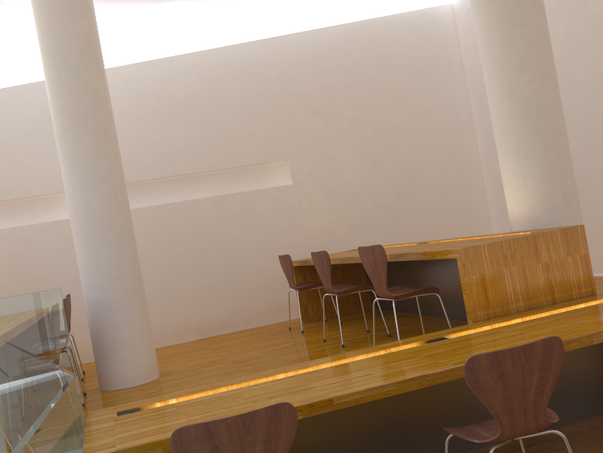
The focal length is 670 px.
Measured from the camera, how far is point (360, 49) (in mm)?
7333

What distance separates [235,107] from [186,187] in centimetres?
96

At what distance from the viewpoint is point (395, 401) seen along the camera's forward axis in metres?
3.20

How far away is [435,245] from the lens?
171 inches

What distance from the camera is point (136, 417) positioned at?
2.56 m

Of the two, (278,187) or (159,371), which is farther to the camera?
(278,187)

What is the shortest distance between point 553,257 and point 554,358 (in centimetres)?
138

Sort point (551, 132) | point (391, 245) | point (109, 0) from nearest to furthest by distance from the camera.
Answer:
point (551, 132), point (391, 245), point (109, 0)

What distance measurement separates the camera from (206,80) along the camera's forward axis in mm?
6827

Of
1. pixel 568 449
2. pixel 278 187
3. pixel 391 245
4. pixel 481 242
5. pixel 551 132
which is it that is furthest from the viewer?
pixel 278 187

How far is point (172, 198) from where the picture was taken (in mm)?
6860

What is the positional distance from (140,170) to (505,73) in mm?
3735

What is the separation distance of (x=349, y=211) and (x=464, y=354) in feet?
14.9

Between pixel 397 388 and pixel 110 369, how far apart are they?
2759 mm

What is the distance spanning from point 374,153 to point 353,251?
5.21 ft

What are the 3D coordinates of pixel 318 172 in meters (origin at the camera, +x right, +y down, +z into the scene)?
(0.18, -0.57, 7.10)

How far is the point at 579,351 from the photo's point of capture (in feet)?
11.5

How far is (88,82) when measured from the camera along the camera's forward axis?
466cm

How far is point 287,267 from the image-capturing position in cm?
591

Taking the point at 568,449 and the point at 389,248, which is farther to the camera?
the point at 389,248

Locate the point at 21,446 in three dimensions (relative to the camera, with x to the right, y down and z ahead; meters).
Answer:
(-0.72, 0.57, 1.70)

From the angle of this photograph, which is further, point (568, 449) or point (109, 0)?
point (109, 0)

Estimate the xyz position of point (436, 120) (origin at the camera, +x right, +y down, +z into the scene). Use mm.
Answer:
(1505, -1182, 7538)
